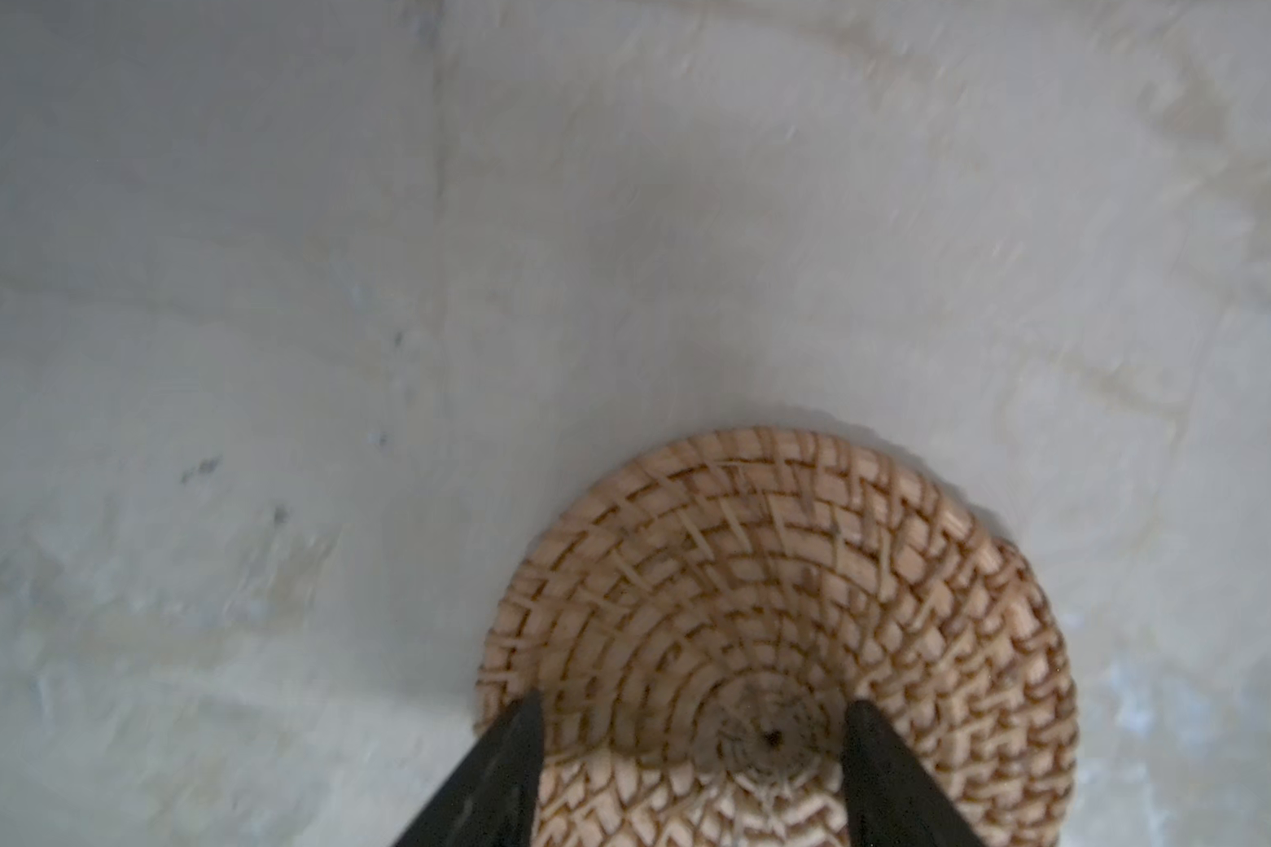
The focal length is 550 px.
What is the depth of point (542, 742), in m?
0.090
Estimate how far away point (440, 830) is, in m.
0.064
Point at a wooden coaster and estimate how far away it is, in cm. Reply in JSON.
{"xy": [765, 578], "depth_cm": 9.0}
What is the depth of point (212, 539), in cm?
10.2
